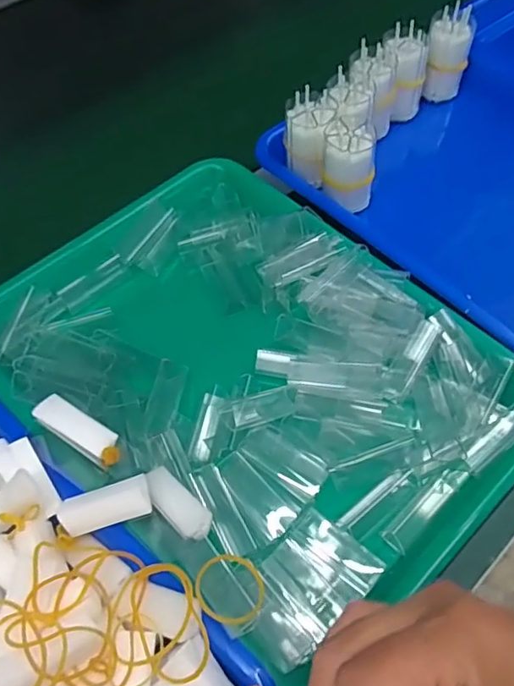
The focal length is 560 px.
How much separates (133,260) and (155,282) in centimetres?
2.3

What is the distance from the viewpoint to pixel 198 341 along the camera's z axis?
1.343 ft

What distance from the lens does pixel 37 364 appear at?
14.58 inches

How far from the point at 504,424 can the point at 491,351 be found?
5.3cm

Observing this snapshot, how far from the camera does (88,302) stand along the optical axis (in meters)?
0.415

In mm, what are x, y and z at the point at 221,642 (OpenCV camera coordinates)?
(-18, 145, 257)

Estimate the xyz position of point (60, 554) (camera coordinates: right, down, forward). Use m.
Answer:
(-0.102, 0.111, 0.288)

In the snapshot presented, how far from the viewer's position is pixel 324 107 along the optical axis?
0.435 metres

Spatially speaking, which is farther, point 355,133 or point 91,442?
point 355,133

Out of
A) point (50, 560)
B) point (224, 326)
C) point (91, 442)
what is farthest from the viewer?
point (224, 326)

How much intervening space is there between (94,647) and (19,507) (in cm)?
8.1

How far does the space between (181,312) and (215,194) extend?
0.329 feet

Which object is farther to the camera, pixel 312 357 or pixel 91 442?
pixel 312 357

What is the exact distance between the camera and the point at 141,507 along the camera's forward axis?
28.5cm

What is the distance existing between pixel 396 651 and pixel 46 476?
0.717 ft

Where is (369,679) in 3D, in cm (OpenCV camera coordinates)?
(3.4, 10.3, 16.0)

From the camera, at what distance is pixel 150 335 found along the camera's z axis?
0.411 metres

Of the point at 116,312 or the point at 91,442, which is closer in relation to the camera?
the point at 91,442

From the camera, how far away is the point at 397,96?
1.600 ft

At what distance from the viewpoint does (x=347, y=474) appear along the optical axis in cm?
32.6

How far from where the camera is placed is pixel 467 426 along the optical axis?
333mm

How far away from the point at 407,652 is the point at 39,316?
12.75 inches

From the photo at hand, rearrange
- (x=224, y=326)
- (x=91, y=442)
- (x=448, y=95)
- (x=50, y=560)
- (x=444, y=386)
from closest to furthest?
1. (x=50, y=560)
2. (x=91, y=442)
3. (x=444, y=386)
4. (x=224, y=326)
5. (x=448, y=95)
